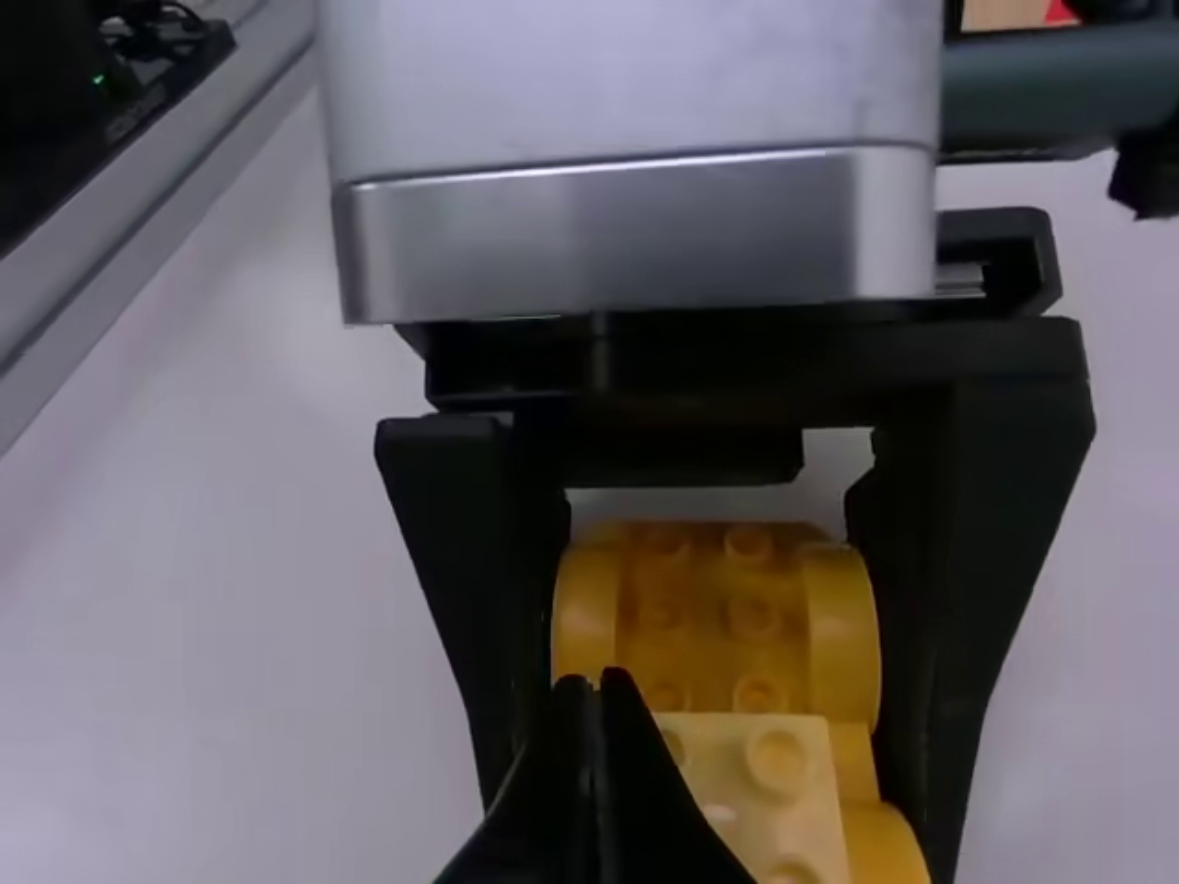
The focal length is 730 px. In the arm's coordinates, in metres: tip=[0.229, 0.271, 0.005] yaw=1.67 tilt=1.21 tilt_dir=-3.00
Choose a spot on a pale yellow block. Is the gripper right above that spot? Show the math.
Pale yellow block: at (765, 783)
Spot straight below the gripper: (624, 821)
Offset right in the image: about 0.021 m
Offset up in the image: about -0.007 m (as if seen from straight overhead; perspective puts the point's pixel above the landing spot)
Image right, in the arm's axes = (cos(yaw), sin(yaw)) = (cos(1.67), sin(1.67)) = (-0.099, 0.995)
Image up, in the arm's axes = (-sin(yaw), cos(yaw)) = (-0.995, -0.099)
Move = offset right * image right + offset up * image up = 0.021 * (-0.099, 0.995) + (-0.007) * (-0.995, -0.099) = (0.005, 0.022) m
Target = tip + move = (0.229, 0.271) + (0.005, 0.022) = (0.234, 0.293) m
Length of the move = sqrt(0.005^2 + 0.022^2) = 0.023 m
Lined up (within 0.02 m)? 0.023 >= 0.02, so no
